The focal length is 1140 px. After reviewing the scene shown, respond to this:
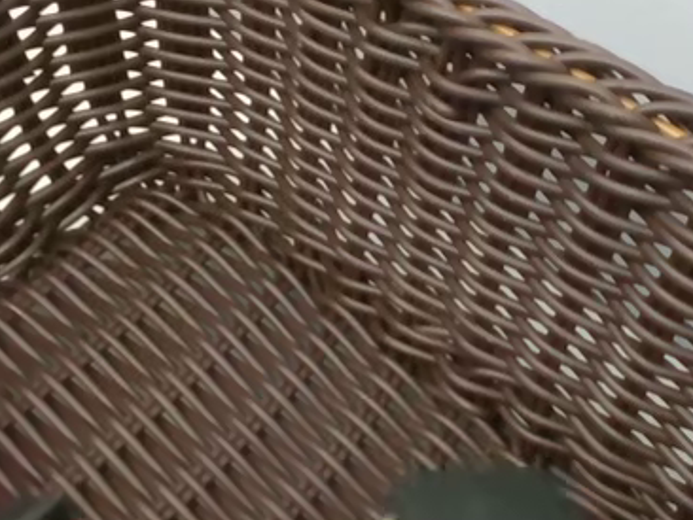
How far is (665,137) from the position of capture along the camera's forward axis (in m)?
0.221

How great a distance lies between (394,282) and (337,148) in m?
0.040

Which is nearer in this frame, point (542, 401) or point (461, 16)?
point (461, 16)

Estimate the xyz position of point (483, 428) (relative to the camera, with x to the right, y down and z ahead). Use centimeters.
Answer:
(3.7, 4.5, 30.4)

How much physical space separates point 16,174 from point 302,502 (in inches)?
4.63

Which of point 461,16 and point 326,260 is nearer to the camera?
point 461,16

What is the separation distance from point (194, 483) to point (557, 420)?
0.311 ft

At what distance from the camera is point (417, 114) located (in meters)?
0.266

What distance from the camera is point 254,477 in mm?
297

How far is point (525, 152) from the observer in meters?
0.247

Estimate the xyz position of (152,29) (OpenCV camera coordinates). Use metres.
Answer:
(-0.052, -0.062, 0.312)

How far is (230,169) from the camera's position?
33.5 cm

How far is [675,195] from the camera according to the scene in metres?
0.228

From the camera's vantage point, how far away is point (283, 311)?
1.081 ft

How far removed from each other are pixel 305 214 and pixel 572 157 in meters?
0.103

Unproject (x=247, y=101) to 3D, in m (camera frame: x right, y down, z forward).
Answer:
(-0.027, -0.044, 0.319)

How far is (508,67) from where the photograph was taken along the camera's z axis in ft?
0.779

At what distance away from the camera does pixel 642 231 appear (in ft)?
0.783

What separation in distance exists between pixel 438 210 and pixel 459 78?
4.2cm

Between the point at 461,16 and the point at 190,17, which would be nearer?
the point at 461,16
